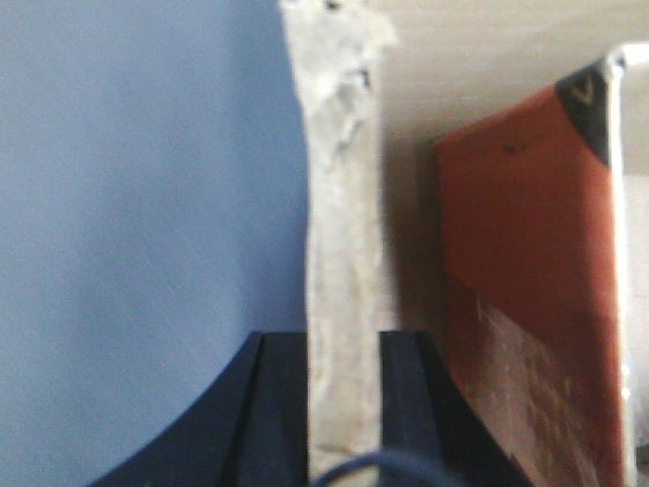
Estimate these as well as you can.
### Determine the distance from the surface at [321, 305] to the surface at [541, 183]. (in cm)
They're about 7.4 cm apart.

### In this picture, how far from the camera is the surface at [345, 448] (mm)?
The camera is 79 mm from the surface at [345, 448].

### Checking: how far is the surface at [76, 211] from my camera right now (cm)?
The camera is 31.9 cm from the surface at [76, 211].

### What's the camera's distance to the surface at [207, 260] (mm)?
I'd estimate 318 mm.

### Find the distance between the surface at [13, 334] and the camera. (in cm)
That's 31.0 cm.

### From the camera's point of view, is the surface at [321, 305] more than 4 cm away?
Yes

